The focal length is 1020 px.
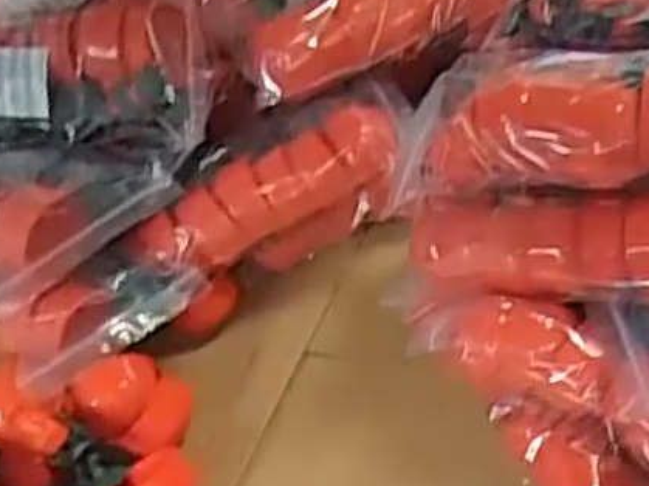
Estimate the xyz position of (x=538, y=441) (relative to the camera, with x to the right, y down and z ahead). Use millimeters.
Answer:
(140, 131, 658)

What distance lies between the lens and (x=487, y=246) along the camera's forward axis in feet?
2.227

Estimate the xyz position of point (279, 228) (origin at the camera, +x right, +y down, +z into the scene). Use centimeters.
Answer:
(-3.0, -1.0, 80.9)

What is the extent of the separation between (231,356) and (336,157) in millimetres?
181

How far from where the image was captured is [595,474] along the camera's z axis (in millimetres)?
630

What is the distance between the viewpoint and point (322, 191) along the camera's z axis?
0.790 metres

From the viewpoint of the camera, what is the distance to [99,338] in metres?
0.764

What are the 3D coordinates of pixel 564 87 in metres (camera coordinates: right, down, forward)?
(0.146, -0.095, 0.618)

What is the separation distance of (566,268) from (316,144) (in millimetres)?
253

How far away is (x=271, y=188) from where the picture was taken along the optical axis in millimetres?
810

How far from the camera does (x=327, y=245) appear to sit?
878mm

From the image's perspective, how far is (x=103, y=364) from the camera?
0.759 meters

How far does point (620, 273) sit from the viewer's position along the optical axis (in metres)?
0.621

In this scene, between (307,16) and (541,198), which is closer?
(541,198)

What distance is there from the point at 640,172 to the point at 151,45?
1.291 ft

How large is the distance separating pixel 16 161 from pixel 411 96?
30.6 cm

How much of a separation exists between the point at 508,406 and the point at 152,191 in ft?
0.989

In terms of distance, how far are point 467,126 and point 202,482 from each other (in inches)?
12.66

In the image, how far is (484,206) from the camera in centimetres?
68.7

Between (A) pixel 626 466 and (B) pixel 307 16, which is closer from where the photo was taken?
(A) pixel 626 466
